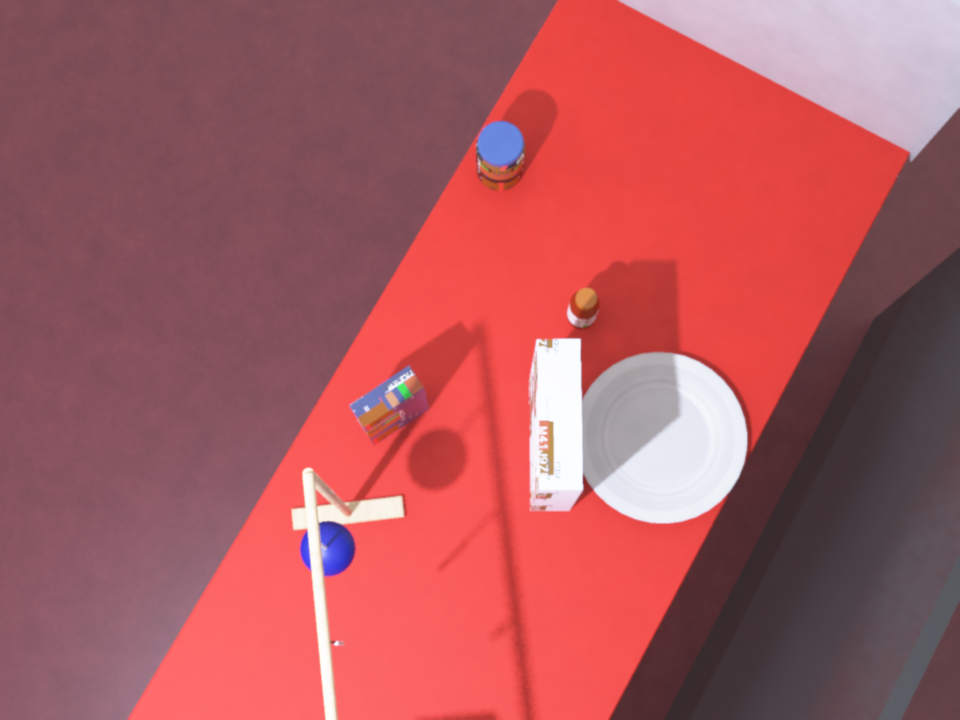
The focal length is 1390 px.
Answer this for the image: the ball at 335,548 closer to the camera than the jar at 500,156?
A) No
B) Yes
B) Yes
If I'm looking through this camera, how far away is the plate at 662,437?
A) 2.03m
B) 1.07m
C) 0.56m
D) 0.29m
A) 2.03m
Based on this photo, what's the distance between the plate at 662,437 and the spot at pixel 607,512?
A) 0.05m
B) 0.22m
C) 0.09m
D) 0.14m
D) 0.14m
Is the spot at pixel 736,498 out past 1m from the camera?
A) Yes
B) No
A) Yes
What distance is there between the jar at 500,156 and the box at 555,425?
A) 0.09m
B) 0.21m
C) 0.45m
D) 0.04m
C) 0.45m
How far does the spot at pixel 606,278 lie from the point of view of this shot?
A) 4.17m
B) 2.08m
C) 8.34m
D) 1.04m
B) 2.08m
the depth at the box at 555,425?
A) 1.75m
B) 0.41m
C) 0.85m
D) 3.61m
A) 1.75m
